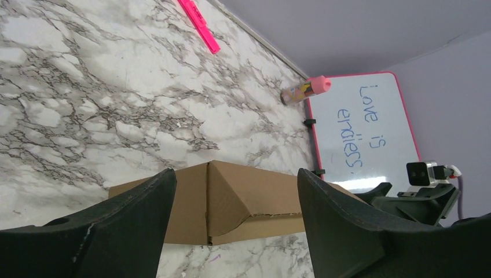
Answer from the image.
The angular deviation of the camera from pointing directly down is 52 degrees.
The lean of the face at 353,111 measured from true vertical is 41 degrees.
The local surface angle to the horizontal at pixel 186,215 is 88 degrees.
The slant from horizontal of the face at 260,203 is 41 degrees.
